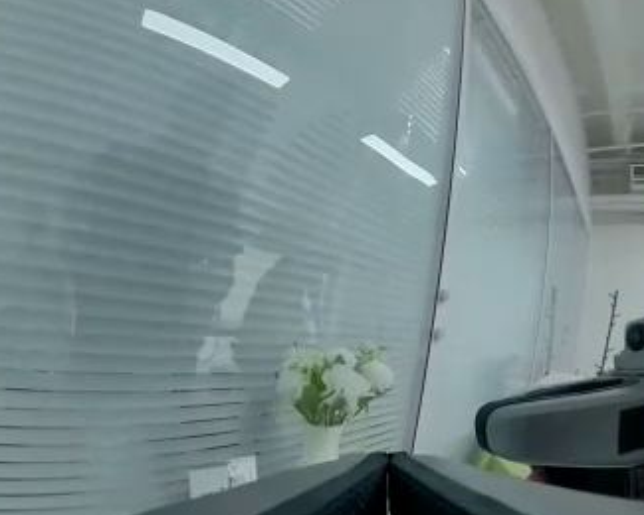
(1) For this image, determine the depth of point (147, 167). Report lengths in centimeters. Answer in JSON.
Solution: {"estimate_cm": 35.4}
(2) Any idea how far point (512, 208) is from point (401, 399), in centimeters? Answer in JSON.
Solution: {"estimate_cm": 84.5}
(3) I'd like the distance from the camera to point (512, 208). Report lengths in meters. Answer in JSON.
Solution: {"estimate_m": 0.994}
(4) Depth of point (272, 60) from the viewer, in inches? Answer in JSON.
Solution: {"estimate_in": 17.6}
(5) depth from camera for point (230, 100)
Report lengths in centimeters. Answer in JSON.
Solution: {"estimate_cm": 41.3}
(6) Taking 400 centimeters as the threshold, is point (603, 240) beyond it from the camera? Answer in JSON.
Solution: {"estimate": false}
